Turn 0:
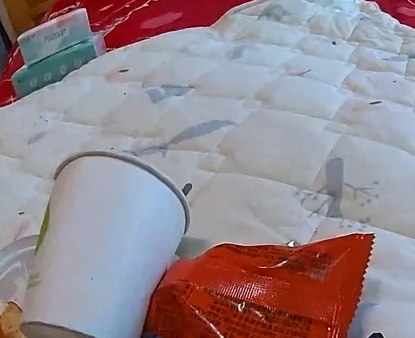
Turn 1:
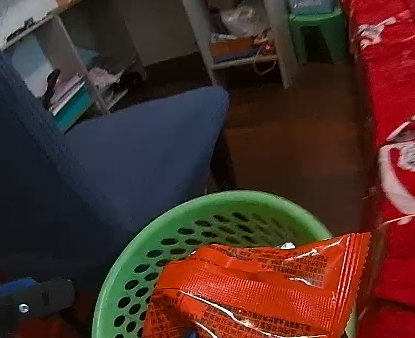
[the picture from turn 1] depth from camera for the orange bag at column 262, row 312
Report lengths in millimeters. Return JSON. {"result_mm": 109}
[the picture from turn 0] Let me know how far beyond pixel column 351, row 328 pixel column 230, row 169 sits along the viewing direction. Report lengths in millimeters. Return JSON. {"result_mm": 106}
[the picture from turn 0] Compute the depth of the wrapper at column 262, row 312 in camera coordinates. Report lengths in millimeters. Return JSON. {"result_mm": 111}
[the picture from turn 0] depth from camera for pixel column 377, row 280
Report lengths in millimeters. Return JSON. {"result_mm": 135}
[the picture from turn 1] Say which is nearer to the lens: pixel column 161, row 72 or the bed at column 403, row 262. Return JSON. {"result": "bed at column 403, row 262"}
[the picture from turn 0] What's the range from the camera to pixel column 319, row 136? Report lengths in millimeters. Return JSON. {"result_mm": 233}
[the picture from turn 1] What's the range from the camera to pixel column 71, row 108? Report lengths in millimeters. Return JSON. {"result_mm": 1759}
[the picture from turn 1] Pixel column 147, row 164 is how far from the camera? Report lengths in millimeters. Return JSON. {"result_mm": 528}
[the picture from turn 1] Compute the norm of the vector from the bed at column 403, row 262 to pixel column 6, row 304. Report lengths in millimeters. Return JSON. {"result_mm": 295}
